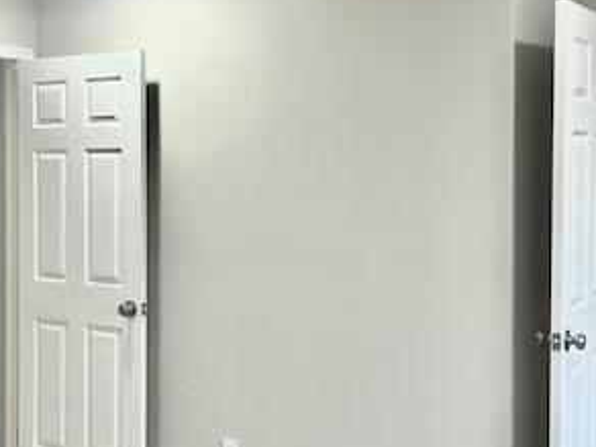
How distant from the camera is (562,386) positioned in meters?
3.52

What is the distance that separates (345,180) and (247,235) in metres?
0.51

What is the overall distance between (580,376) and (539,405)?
0.80 ft

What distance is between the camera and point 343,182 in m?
3.94

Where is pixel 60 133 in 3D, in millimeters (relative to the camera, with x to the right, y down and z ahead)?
(-1081, -409, 4478)

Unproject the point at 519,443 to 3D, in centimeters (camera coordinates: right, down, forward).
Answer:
(78, 78, 372)

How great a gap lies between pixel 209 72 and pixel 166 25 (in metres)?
0.32

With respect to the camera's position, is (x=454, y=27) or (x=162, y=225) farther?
(x=162, y=225)

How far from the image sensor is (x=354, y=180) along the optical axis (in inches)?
154

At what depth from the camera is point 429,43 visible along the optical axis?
375 cm

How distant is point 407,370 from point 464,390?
0.22 meters

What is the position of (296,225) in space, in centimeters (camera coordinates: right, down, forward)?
(-1, 1, 406)

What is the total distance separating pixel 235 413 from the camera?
13.9 ft

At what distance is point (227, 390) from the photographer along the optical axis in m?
4.26

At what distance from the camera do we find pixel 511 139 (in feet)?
11.8

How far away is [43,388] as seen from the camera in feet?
15.1

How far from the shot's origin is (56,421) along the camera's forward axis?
4.56m

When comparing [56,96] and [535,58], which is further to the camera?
[56,96]

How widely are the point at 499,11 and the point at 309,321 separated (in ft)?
4.52

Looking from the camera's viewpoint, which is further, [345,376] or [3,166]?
[3,166]

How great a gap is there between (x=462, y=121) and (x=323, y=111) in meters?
0.57
